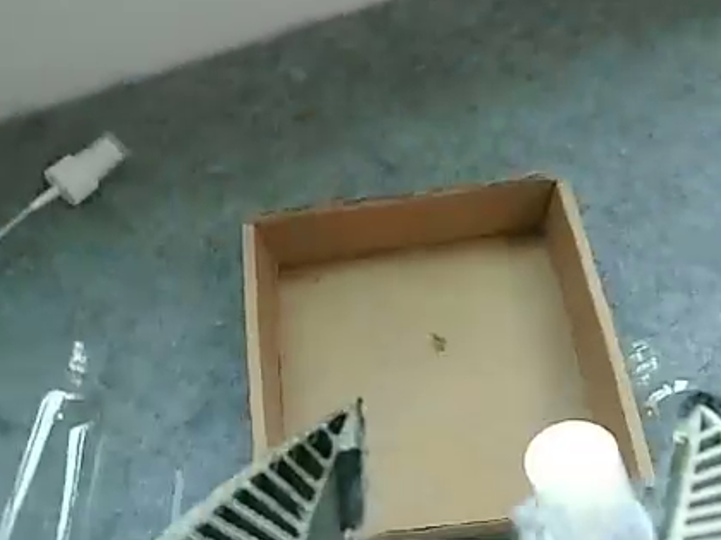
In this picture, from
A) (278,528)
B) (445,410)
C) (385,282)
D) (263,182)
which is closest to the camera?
(278,528)

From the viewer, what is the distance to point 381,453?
0.34 m

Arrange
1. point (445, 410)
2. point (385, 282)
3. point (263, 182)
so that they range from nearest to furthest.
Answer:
point (445, 410), point (385, 282), point (263, 182)

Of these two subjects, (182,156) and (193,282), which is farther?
(182,156)

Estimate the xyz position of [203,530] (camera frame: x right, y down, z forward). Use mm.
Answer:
(-20, 34, 100)

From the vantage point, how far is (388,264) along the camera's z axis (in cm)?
39.3

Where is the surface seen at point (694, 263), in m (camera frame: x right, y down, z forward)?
(0.166, -0.003, 0.380)

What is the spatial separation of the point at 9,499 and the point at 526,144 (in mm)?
312

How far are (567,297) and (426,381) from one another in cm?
7.8

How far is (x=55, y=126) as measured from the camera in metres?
0.47

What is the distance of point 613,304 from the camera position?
0.37 metres

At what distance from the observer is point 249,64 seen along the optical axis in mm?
482

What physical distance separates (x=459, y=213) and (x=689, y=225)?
0.12m

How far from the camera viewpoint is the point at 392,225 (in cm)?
37.9

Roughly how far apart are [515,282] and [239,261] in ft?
0.47

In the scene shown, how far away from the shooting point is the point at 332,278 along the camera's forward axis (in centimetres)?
39.2

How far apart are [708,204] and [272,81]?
0.26 m

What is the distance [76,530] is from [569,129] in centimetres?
32.1

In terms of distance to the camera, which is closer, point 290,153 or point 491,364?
point 491,364

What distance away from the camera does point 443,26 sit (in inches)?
19.09

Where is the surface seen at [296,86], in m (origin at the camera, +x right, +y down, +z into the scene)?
(-0.038, -0.108, 0.469)

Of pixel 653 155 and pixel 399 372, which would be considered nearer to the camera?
pixel 399 372

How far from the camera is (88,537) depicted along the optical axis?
0.34 meters
